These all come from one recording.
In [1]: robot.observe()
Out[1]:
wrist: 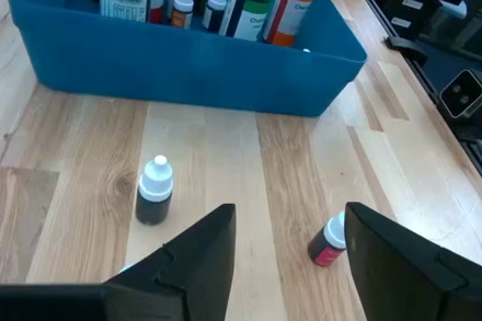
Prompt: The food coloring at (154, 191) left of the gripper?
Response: Yes.

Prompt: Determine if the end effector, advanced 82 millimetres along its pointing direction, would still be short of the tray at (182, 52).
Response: Yes.

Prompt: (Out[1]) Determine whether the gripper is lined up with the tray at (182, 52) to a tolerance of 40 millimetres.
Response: No.

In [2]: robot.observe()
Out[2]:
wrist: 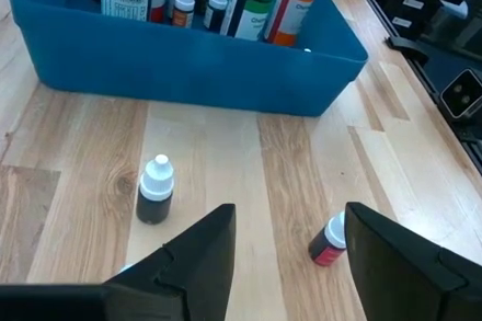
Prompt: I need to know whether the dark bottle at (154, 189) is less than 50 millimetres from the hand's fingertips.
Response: No.

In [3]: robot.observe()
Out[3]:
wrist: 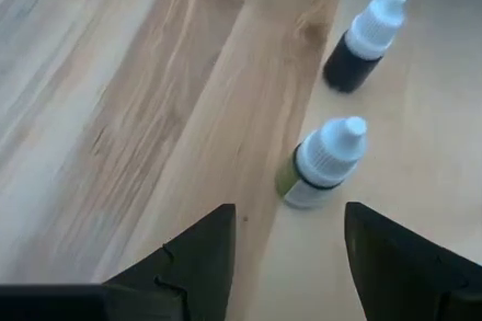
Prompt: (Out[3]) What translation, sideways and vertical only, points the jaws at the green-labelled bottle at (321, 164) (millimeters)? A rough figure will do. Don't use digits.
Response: Eight millimetres to the right, then eighteen millimetres up.

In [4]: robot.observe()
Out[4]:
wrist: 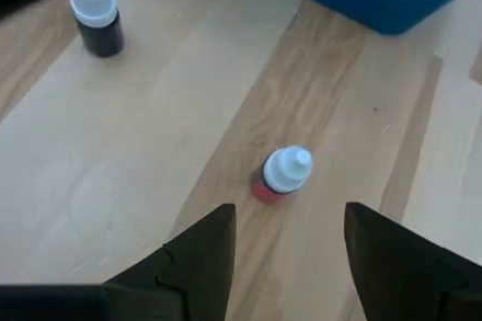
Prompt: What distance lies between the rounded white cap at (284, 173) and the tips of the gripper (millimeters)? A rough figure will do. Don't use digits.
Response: Thirty-six millimetres.

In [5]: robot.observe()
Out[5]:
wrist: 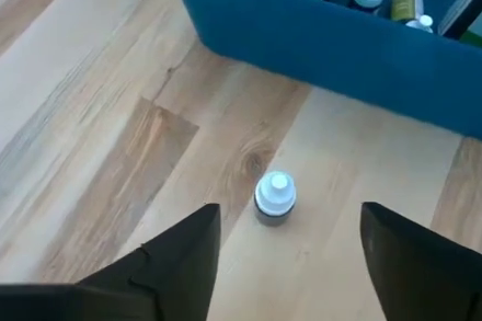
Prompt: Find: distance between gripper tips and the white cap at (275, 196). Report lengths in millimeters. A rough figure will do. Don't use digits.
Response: Thirty-four millimetres.

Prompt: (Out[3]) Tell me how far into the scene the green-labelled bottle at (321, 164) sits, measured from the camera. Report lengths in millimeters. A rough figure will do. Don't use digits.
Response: One hundred seven millimetres.

